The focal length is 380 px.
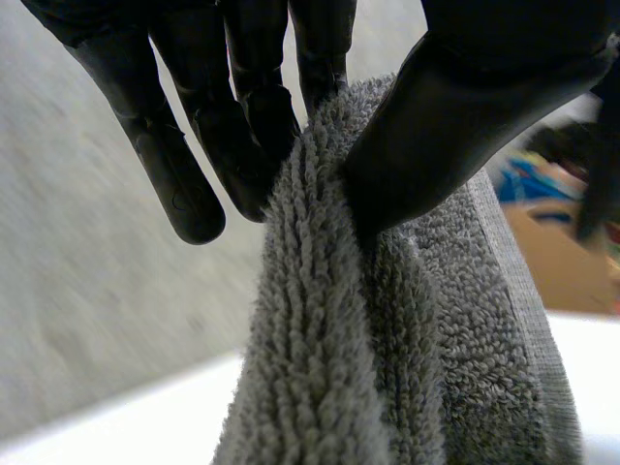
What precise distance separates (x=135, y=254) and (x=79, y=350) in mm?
149

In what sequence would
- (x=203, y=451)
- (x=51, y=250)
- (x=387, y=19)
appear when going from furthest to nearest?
(x=387, y=19)
(x=51, y=250)
(x=203, y=451)

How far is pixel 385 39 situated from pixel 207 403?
2.600 ft

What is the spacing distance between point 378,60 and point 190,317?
0.65m

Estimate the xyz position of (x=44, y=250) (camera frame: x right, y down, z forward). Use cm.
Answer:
(-35.5, 2.0, 50.2)

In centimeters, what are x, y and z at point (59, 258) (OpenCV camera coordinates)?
(-34.1, 3.0, 51.1)

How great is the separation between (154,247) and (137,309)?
96 millimetres

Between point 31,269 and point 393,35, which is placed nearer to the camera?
point 31,269

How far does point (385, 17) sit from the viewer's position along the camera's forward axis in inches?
32.74

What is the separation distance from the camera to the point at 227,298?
651 mm

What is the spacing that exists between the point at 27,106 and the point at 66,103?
0.04 meters

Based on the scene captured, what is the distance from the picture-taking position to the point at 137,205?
0.57m

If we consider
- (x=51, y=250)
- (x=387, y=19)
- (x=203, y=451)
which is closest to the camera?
(x=203, y=451)

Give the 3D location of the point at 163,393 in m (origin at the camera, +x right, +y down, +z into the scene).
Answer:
(-0.226, 0.242, 0.577)

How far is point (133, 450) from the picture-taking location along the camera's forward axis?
1.432 ft

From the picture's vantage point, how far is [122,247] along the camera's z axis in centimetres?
55.8

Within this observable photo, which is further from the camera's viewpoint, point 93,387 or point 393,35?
point 393,35

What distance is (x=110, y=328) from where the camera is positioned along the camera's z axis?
0.54 m

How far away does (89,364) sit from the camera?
20.64 inches

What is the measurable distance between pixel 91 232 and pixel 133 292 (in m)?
0.10

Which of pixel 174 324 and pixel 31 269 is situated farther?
pixel 174 324

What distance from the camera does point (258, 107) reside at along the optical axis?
0.454 ft

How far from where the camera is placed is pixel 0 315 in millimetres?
471
